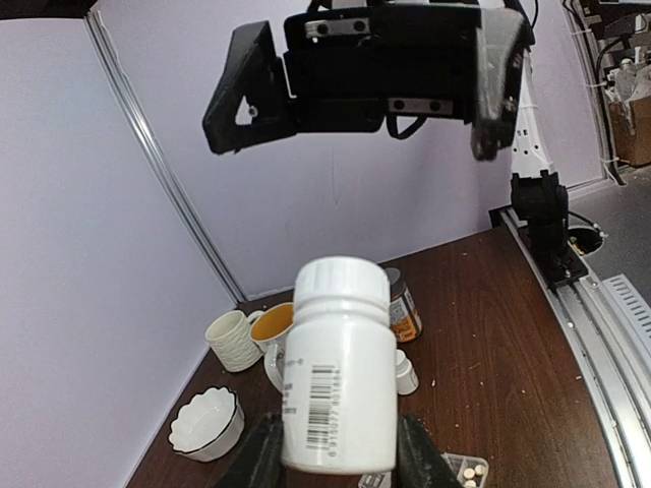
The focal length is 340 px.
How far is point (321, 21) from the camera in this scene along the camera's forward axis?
15.1 cm

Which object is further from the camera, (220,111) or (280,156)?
(280,156)

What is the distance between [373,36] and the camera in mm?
140

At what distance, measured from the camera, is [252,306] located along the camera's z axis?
86.9 cm

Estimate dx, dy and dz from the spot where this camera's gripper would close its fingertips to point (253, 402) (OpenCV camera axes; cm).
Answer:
(-13.8, 19.4, 43.6)

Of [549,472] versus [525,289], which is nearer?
[549,472]

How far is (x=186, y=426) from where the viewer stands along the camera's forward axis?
0.491 metres

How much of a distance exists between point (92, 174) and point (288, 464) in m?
0.792

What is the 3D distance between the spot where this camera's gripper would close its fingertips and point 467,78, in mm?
167

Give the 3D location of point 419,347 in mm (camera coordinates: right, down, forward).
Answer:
(124, 136, 482)

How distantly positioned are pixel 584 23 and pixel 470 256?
0.549m

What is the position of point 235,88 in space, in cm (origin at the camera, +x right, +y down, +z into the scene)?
(-4.1, -6.8, 12.6)

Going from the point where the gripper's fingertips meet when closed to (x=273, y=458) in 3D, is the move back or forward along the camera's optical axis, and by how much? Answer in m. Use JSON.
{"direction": "back", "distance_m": 0.021}

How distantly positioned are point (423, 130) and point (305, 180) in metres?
0.287

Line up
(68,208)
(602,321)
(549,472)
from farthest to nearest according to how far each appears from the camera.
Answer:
(68,208), (602,321), (549,472)

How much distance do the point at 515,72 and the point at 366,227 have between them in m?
0.692

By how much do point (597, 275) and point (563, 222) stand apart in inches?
3.93

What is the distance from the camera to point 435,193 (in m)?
0.726

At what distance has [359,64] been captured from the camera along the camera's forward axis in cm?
16.0

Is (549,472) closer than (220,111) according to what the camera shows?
No

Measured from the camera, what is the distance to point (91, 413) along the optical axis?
0.463 meters

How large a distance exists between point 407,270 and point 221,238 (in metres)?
0.510

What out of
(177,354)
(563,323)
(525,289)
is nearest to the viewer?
(563,323)

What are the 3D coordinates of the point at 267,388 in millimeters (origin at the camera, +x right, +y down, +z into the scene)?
(-116, 227, 545)

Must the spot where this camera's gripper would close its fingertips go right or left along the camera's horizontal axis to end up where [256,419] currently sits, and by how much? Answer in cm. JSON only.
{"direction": "left", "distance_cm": 12.4}

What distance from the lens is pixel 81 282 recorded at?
1.766 feet

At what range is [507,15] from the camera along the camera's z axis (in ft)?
0.356
